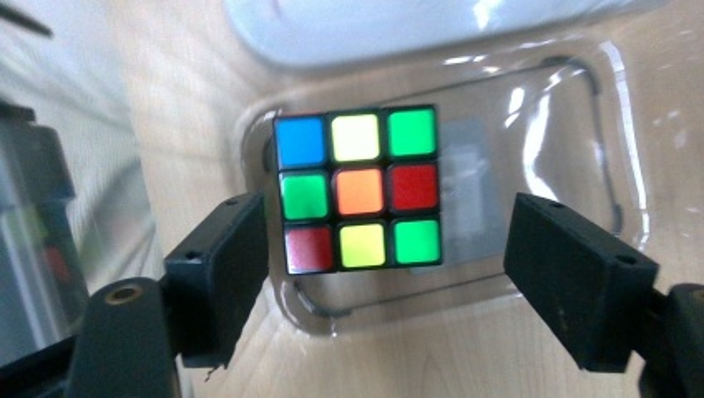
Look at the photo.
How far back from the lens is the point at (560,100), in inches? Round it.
7 in.

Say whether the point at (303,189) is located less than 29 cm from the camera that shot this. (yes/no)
Yes.

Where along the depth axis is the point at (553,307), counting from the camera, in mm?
84 mm.

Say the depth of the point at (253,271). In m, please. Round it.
0.09 m.

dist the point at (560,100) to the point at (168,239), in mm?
213 mm.

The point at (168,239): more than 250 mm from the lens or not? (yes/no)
No.

